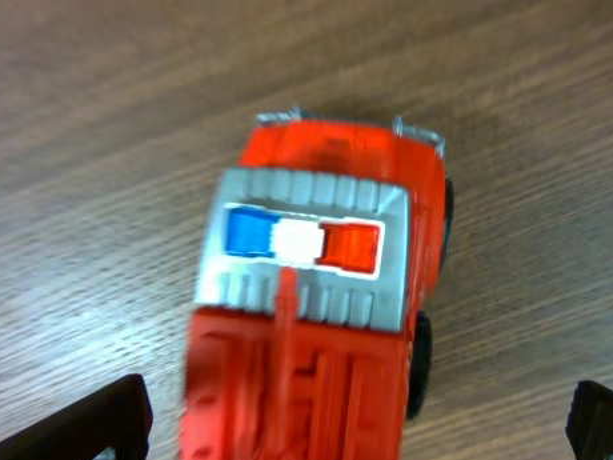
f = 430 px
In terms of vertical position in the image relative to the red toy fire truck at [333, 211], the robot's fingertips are further down.
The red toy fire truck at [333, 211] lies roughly 4 cm from the fingertips.
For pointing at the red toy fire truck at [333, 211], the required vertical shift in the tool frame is up.
